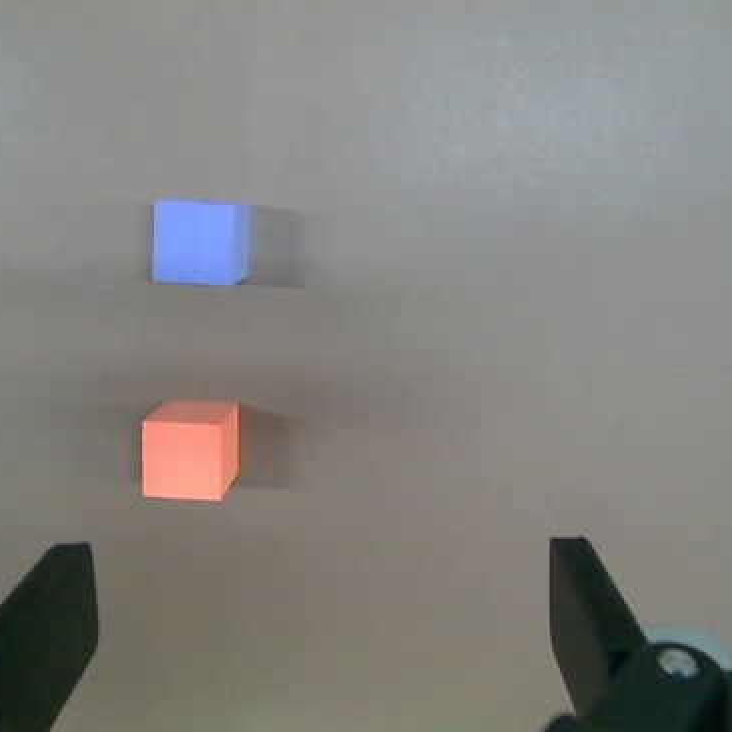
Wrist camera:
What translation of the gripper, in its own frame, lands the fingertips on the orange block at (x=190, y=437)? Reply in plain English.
Measured from the fingertips in the gripper frame, the orange block at (x=190, y=437) lies 4.9 inches left, 4.5 inches down and 16.3 inches forward.
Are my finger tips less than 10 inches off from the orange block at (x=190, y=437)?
no
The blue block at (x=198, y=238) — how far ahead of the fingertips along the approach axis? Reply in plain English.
The along-axis distance from the fingertips to the blue block at (x=198, y=238) works out to 16.1 inches.
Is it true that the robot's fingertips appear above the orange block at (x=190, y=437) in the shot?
No.
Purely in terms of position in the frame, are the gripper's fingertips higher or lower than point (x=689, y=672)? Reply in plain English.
In the frame, the gripper's fingertips appear higher than point (x=689, y=672).
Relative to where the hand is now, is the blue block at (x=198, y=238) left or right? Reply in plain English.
Horizontally, the blue block at (x=198, y=238) is offset from the gripper to the left.
